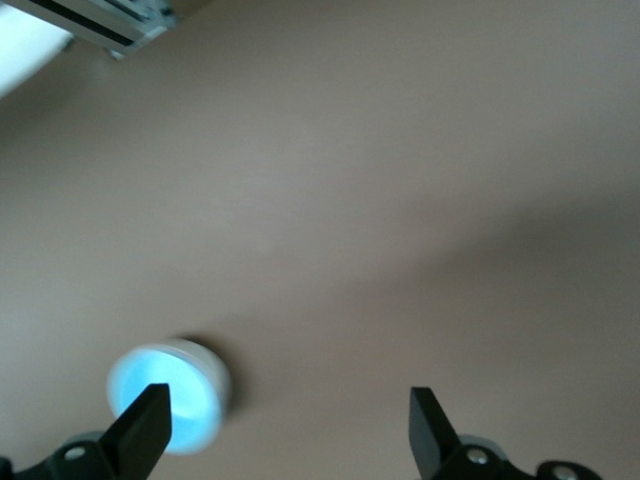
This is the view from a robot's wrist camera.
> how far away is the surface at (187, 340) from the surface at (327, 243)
roughly 21.4 cm
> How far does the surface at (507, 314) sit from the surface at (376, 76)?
roughly 27.8 cm
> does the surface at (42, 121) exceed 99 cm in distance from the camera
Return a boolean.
false
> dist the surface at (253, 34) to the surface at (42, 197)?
roughly 32.6 cm
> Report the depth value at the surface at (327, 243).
roughly 44.3 cm
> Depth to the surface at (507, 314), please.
roughly 42.0 cm
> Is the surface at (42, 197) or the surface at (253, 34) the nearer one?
the surface at (253, 34)
